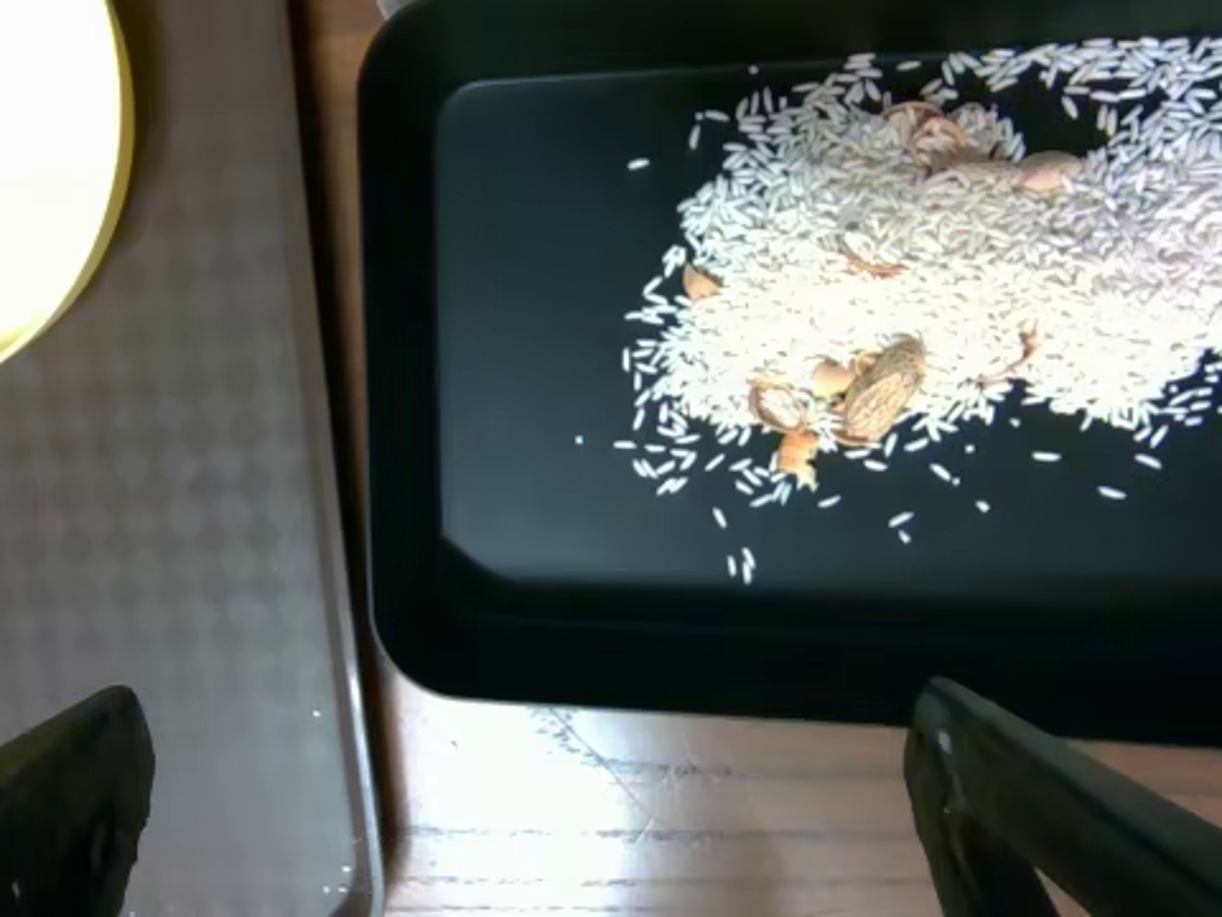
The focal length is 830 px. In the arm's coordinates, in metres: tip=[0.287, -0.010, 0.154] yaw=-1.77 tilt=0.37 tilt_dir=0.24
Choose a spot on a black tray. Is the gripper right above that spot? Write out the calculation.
Black tray: at (1121, 615)
Where the gripper would land: (600, 517)
Error right in the picture: about 0.149 m
Error up in the picture: about -0.023 m
Picture right, in the arm's axes = (cos(yaw), sin(yaw)) = (cos(-1.77), sin(-1.77)) = (-0.198, -0.980)
Picture up, in the arm's axes = (-sin(yaw), cos(yaw)) = (0.980, -0.198)
Move = error right * picture right + error up * picture up = 0.149 * (-0.198, -0.980) + (-0.023) * (0.980, -0.198) = (-0.052, -0.141) m
Target = tip + move = (0.287, -0.010) + (-0.052, -0.141) = (0.235, -0.151) m
Length of the move = sqrt((-0.052)^2 + (-0.141)^2) = 0.150 m
Lined up (within 0.02 m)? 0.150 >= 0.02, so no
